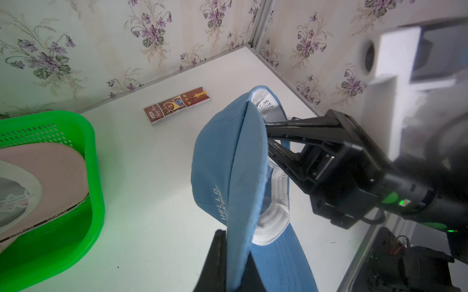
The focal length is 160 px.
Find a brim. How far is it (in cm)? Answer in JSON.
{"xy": [52, 161], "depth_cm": 33.9}
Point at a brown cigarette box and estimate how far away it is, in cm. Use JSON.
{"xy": [178, 104], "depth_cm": 47.9}
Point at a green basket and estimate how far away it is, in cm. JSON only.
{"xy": [47, 250], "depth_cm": 30.3}
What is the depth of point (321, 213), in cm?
14.7
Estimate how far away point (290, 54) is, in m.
0.665
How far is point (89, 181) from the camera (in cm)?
28.3
